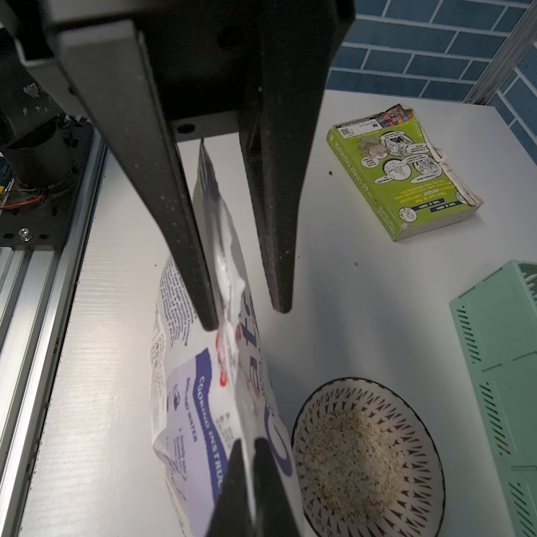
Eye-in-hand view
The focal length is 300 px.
How far must the jaws travel forward to reach the level of the green book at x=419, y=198? (Unit: m) Tell me briefly.
Answer: 0.348 m along the approach axis.
Is the green book further left than the gripper is? Answer yes or no.
Answer: No.
